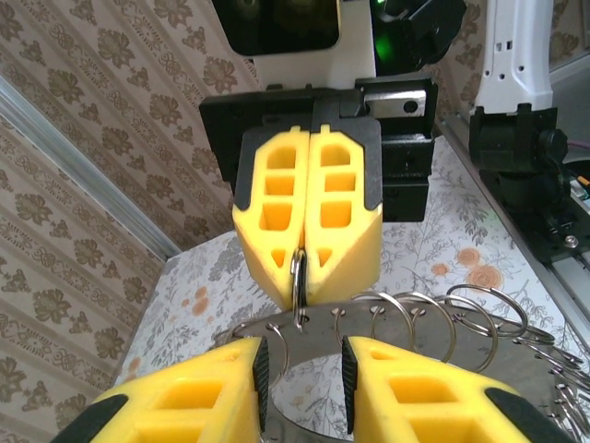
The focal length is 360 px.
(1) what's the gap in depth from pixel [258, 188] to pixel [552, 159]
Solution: 0.249 m
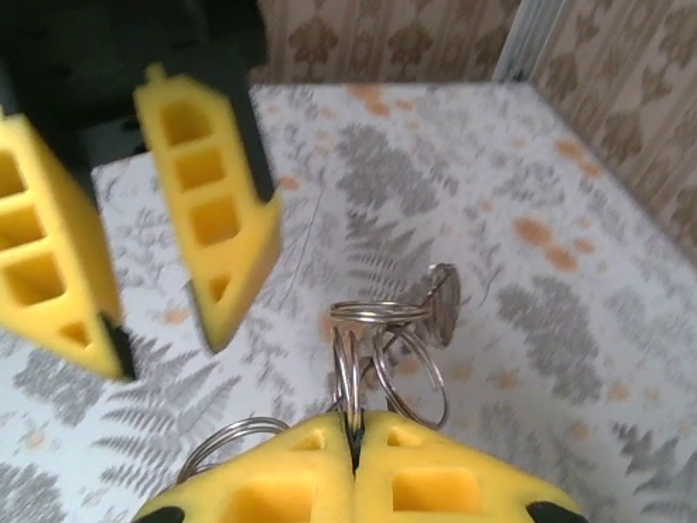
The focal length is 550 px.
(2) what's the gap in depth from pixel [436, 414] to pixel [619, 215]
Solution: 0.198 m
